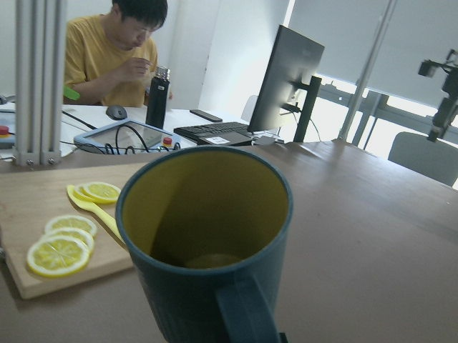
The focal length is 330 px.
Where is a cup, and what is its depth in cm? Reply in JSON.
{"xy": [207, 271], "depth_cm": 11.5}
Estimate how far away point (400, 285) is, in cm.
49.4
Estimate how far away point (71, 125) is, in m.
1.100
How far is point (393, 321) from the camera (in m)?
0.415
